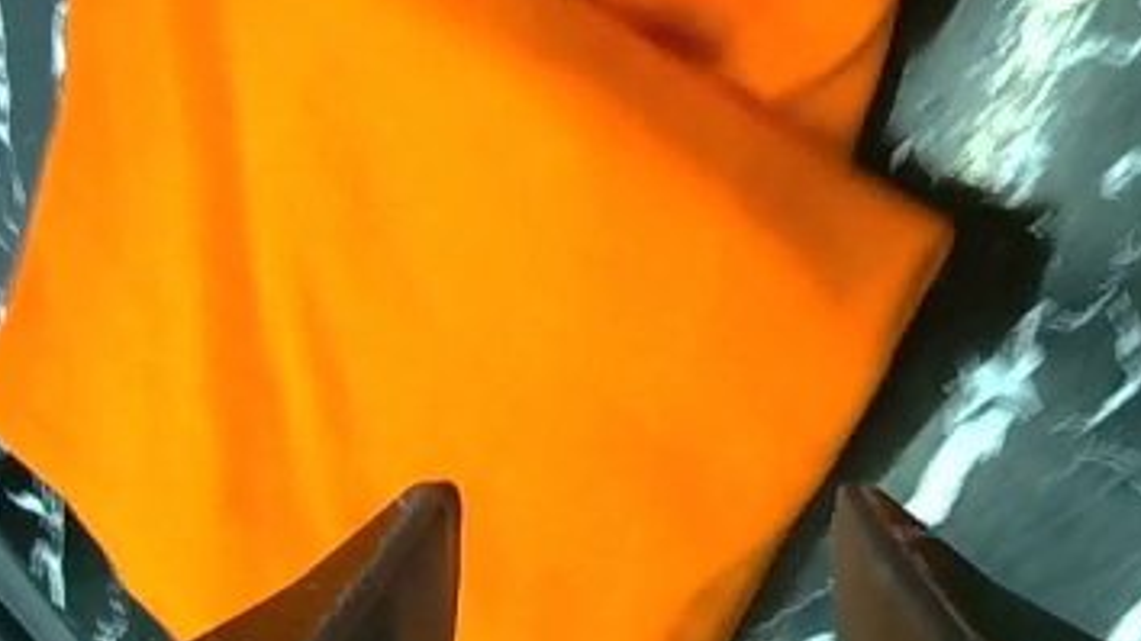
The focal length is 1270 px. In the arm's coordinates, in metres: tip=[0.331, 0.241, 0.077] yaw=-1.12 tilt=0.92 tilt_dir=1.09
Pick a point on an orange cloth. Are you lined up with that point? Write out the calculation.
Orange cloth: at (468, 188)
Where the gripper would land, going straight down: (837, 433)
Offset right in the picture ≈ -0.067 m
Offset up in the picture ≈ 0.034 m
Picture right, in the arm's axes = (cos(yaw), sin(yaw)) = (cos(-1.12), sin(-1.12)) = (0.436, -0.900)
Picture up, in the arm's axes = (-sin(yaw), cos(yaw)) = (0.900, 0.436)
Move = offset right * picture right + offset up * picture up = -0.067 * (0.436, -0.900) + 0.034 * (0.900, 0.436) = (0.001, 0.075) m
Goal = tip + move = (0.331, 0.241) + (0.001, 0.075) = (0.332, 0.316) m
Distance to move = sqrt(0.001^2 + 0.075^2) = 0.075 m
Lined up (within 0.02 m)? 0.075 >= 0.02, so no
